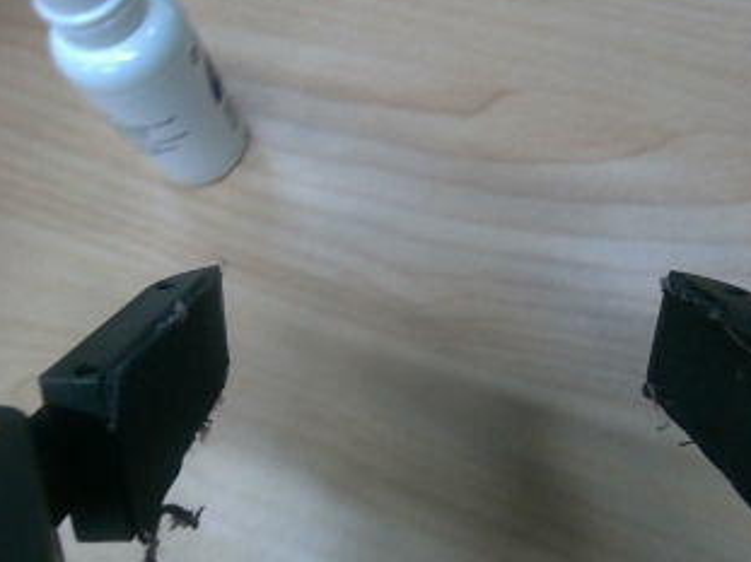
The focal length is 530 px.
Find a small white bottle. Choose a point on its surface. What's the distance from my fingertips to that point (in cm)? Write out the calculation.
Where the fingertips would meet: at (427, 302), depth ≈ 11.2 cm
Small white bottle: at (129, 51), depth ≈ 11.1 cm
Ahead = object depth - fingertip depth = 11.1 - 11.2 = -0.1 cm
Right of the fingertips ≈ -6.4 cm
Down from the fingertips ≈ -5.4 cm
Total distance = √(ahead² + right² + down²) = √((-0.1)² + (-6.4)² + (-5.4)²) = 8.4 cm
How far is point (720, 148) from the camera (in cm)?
15.3
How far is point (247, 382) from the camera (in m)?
0.140
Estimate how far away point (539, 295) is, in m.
0.143
